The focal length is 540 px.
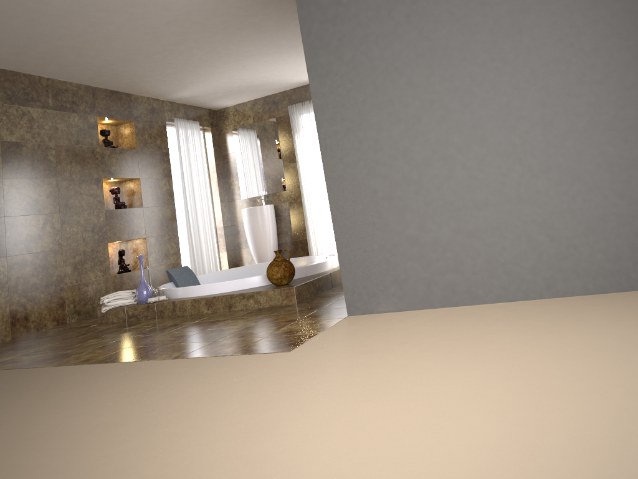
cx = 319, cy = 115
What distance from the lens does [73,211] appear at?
5.60 meters

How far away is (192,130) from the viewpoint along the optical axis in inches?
302

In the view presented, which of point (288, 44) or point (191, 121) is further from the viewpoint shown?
point (191, 121)

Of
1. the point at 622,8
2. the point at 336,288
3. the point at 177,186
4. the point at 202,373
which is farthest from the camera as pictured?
the point at 177,186

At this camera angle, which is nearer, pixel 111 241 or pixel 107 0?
pixel 107 0

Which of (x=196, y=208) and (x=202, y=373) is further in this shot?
(x=196, y=208)

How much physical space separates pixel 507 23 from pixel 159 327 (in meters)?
3.18

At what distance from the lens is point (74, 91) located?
19.6 feet

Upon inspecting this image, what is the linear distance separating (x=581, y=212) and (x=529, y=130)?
0.48 metres

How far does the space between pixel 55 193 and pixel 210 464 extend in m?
4.70

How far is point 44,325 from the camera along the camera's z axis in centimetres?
502

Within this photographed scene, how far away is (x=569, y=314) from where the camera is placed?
2336 millimetres

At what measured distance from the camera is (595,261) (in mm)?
2655

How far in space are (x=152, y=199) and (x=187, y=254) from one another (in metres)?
1.63

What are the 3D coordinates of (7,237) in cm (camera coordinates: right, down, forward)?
(-283, 111, 489)

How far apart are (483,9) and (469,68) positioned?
0.34 m

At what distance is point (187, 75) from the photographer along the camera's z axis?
21.1 feet

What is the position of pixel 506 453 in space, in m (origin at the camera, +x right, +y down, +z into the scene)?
(0.42, 0.75, 1.20)

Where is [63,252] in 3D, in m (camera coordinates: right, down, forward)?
(-2.55, 1.37, 5.38)

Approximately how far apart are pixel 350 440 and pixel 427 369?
578mm

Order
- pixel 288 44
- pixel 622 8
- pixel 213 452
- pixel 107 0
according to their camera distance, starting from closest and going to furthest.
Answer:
1. pixel 213 452
2. pixel 622 8
3. pixel 107 0
4. pixel 288 44

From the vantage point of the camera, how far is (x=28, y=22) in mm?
4341

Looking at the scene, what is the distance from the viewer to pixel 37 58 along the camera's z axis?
514cm
